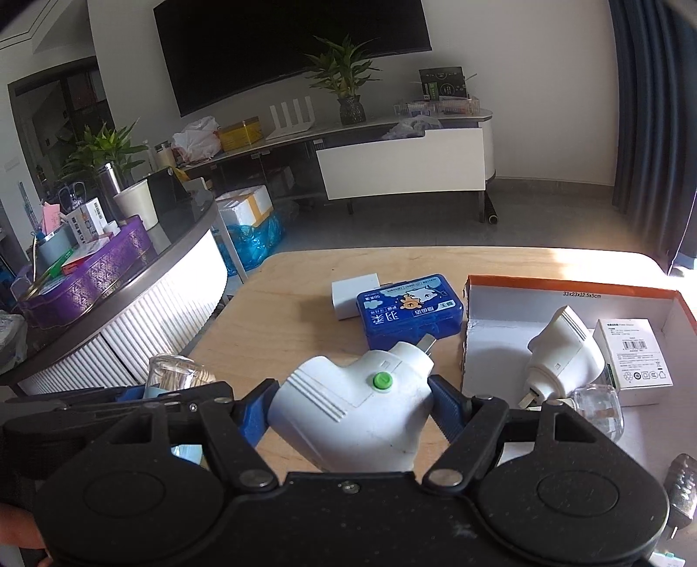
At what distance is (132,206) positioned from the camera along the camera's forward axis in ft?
1.814

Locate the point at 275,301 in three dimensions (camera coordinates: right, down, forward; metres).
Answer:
(-0.090, -0.006, 0.384)

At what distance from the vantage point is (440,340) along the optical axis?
0.283 metres

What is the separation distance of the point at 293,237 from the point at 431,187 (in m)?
0.661

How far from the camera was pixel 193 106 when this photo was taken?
139.4 cm

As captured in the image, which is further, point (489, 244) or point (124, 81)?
point (124, 81)

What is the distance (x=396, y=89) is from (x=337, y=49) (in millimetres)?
350

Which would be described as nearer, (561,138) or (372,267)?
(372,267)

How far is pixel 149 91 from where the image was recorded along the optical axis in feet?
4.529

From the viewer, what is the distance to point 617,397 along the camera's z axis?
0.561 ft

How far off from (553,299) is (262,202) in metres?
1.244

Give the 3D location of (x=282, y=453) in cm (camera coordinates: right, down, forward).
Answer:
(-5.1, 11.1, 22.4)

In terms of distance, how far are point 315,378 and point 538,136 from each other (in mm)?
1572

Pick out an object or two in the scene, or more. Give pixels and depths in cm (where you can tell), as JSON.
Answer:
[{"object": "small white carton", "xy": [636, 353]}, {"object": "white plug adapter", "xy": [353, 414], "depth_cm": 10.0}, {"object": "blue plastic case", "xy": [409, 309], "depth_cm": 27.6}, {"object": "white charger block", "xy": [348, 294], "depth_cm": 32.0}, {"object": "clear small container", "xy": [599, 408]}, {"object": "orange-rimmed box", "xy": [566, 296], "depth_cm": 23.8}]

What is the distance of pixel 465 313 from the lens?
0.984 ft

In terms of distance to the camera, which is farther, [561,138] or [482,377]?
[561,138]

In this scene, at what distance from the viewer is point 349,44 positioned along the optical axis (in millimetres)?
971

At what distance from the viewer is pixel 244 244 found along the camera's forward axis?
1.207 m
